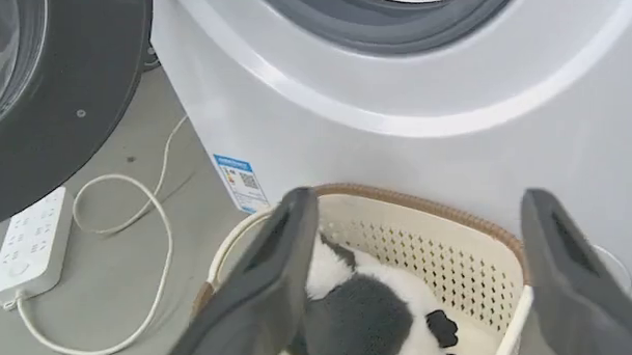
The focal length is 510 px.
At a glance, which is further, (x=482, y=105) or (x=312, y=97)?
(x=312, y=97)

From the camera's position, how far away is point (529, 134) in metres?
0.40

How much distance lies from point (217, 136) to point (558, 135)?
0.44 metres

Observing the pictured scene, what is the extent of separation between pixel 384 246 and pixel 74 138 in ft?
1.11

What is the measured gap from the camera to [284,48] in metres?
0.54

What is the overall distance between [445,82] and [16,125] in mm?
392

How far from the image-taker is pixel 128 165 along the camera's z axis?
3.536 feet

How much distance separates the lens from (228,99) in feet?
2.04

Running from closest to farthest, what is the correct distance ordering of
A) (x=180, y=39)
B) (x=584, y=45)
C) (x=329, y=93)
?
(x=584, y=45), (x=329, y=93), (x=180, y=39)

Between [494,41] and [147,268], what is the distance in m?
0.62

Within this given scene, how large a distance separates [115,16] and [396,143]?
289mm

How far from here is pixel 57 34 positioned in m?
0.49

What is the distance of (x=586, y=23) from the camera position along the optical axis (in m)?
0.33

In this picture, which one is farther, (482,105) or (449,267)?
(449,267)

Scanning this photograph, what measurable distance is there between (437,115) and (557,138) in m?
0.12

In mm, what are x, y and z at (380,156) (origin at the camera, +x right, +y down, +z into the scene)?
(67, -23, 530)

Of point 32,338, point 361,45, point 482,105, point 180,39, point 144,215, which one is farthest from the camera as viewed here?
point 144,215

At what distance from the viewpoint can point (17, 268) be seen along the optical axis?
862 millimetres

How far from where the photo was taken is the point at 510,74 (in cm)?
39.6

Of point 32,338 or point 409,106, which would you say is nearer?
point 409,106

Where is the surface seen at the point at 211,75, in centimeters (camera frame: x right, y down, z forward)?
(-11.7, -11.7, 61.0)

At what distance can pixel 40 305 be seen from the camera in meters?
0.82

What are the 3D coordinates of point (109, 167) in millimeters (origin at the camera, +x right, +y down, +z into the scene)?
(-401, -21, 1087)
